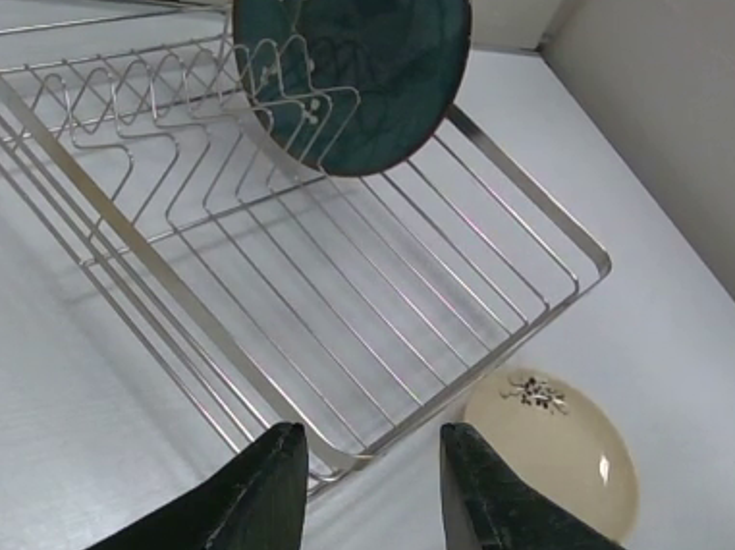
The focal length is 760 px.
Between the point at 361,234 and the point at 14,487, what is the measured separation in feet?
1.09

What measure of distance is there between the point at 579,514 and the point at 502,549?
0.48 metres

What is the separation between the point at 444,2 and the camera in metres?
0.52

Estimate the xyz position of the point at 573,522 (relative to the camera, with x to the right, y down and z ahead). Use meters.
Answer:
(0.026, 0.031, 0.090)

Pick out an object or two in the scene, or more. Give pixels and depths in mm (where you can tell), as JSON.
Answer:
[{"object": "dish rack", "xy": [587, 265]}, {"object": "round dark teal plate", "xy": [352, 26], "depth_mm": 555}]

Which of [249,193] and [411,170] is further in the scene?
[411,170]

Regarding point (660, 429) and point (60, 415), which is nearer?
point (60, 415)

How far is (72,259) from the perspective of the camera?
1.608 feet

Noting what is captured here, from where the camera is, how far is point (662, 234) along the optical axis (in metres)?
0.85

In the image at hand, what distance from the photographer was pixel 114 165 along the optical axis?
561 millimetres

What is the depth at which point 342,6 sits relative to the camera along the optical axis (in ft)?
1.83

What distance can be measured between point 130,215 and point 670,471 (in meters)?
0.46

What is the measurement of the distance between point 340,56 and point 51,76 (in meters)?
0.22

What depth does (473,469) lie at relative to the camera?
0.360ft

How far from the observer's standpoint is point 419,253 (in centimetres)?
64.3

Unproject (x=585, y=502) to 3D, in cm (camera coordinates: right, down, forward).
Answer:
(15.7, 16.4, 52.4)

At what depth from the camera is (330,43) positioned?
0.56 m

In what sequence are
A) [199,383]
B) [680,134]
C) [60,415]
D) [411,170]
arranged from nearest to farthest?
1. [60,415]
2. [199,383]
3. [411,170]
4. [680,134]
